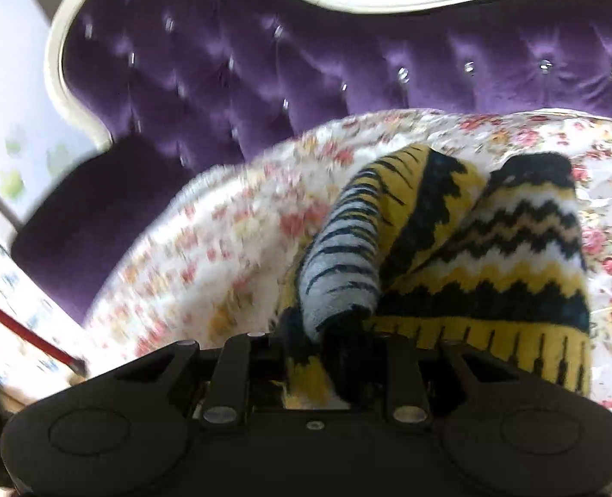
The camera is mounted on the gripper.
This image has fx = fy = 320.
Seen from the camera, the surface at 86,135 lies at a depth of 18.2in.
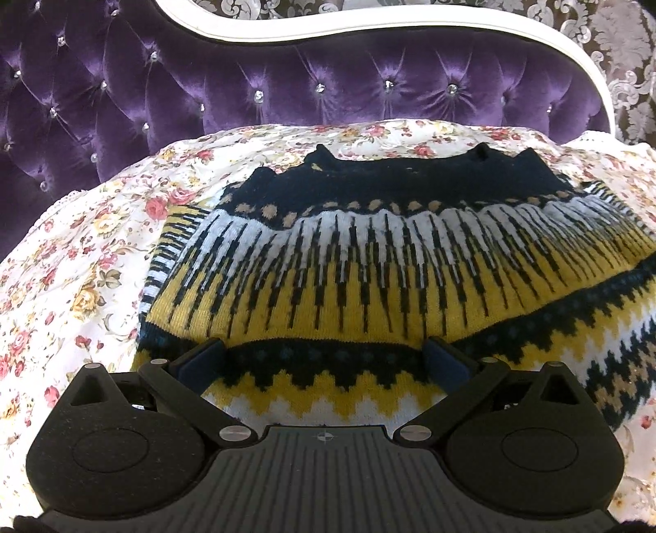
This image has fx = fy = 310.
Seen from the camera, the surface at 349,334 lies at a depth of 5.0in.
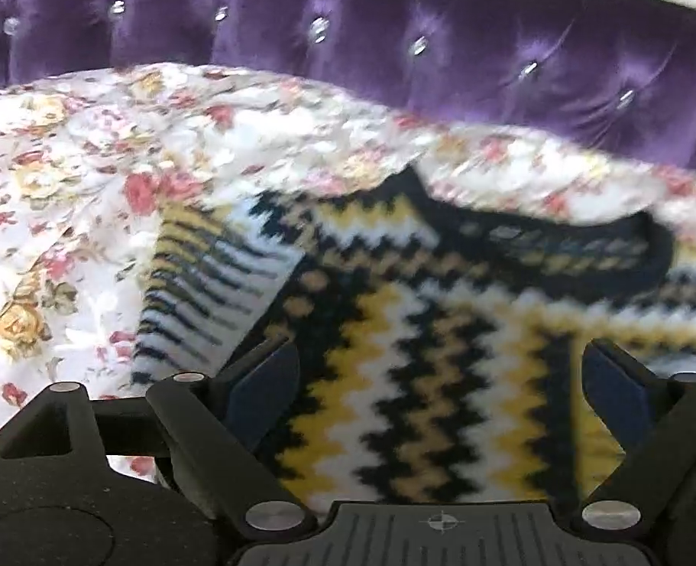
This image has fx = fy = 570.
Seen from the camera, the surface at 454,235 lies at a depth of 12.0in.
